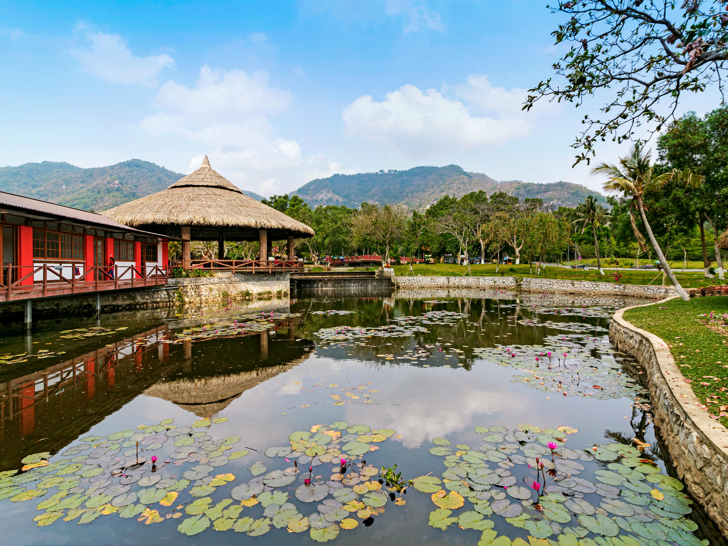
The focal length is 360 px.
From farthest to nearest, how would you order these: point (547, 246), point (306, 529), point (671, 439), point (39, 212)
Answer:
point (547, 246) > point (39, 212) > point (671, 439) > point (306, 529)

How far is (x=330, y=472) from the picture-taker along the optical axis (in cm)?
375

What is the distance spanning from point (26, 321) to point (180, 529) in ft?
40.5

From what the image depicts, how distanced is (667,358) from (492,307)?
11730mm

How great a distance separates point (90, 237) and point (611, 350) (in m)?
18.6

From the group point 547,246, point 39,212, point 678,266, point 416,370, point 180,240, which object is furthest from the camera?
point 678,266

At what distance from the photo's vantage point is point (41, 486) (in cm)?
362

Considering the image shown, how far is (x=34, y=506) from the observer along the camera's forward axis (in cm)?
336

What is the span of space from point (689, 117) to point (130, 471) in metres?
28.5

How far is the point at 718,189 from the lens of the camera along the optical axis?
18278mm

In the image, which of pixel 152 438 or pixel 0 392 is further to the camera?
pixel 0 392

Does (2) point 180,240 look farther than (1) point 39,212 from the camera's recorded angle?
Yes

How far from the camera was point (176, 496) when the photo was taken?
134 inches

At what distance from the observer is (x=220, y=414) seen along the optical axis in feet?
17.7

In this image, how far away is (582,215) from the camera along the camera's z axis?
44.9 meters

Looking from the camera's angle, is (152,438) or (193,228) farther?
(193,228)

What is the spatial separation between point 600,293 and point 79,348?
1044 inches

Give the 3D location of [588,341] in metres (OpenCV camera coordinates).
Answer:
(6.24, 1.89, 9.81)

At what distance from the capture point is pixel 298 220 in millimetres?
39547

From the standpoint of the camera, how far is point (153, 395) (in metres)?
6.15

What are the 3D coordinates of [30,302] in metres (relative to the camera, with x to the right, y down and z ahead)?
(-10.16, 0.91, 11.38)

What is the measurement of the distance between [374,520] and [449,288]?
26.3 metres

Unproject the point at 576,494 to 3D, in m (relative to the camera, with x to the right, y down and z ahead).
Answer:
(1.96, 2.05, 3.27)
